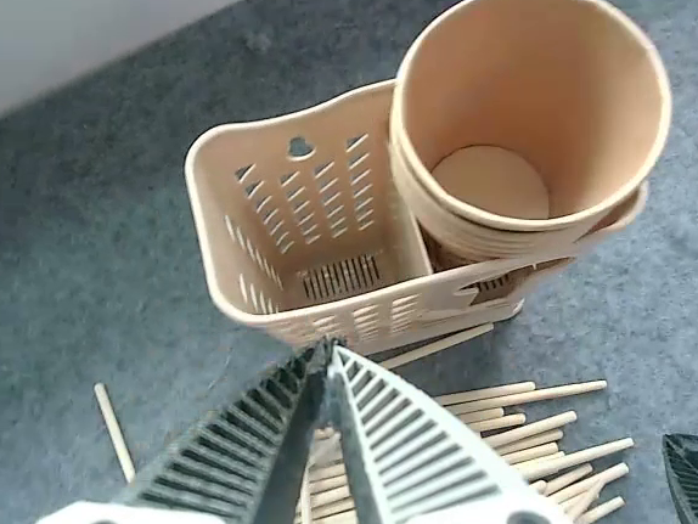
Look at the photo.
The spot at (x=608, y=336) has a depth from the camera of 32.4 cm.
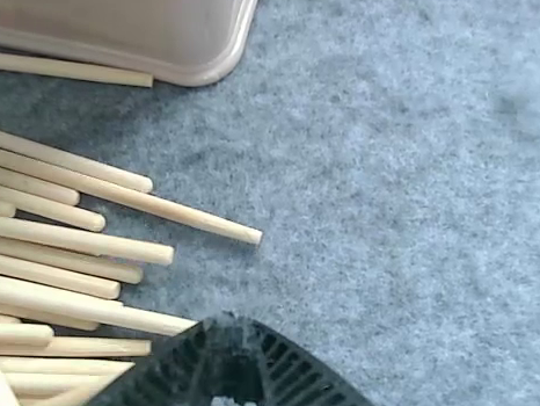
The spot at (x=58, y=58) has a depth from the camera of 18.9 cm.
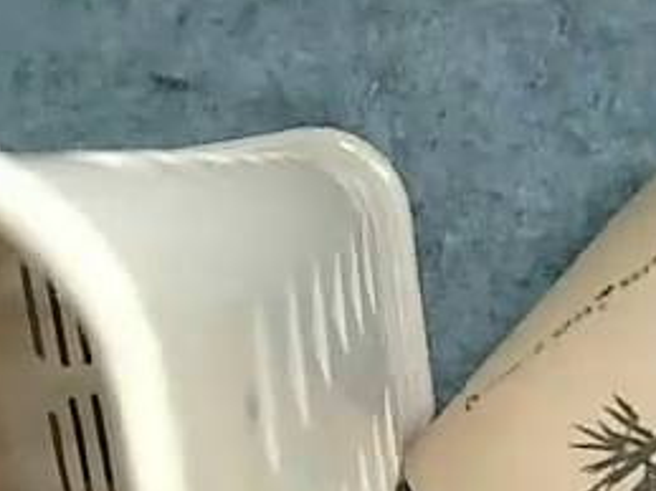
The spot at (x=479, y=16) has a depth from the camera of 24.0 cm.
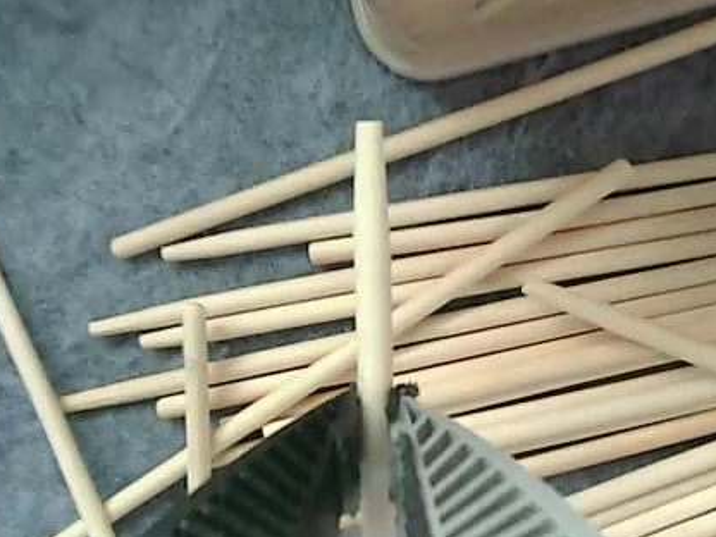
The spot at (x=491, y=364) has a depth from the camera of 19.0 cm.
